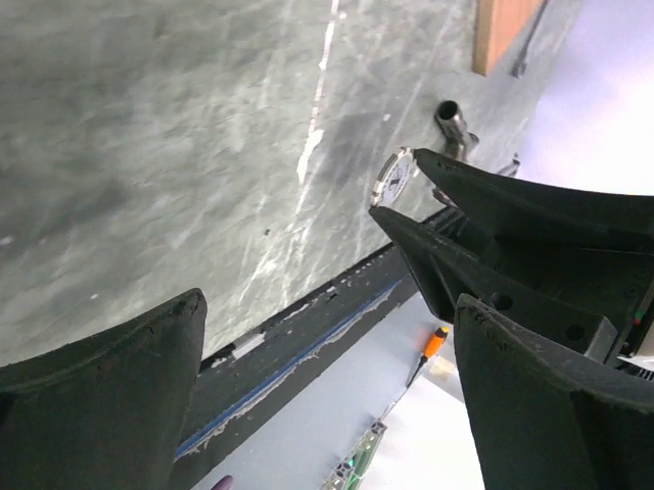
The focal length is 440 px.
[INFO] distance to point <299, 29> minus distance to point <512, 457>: 10.7cm
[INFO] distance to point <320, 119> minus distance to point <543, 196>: 3.6cm
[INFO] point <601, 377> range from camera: 7.7cm
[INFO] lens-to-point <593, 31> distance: 66.5cm
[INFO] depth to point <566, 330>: 17.6cm
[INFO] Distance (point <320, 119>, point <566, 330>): 16.2cm
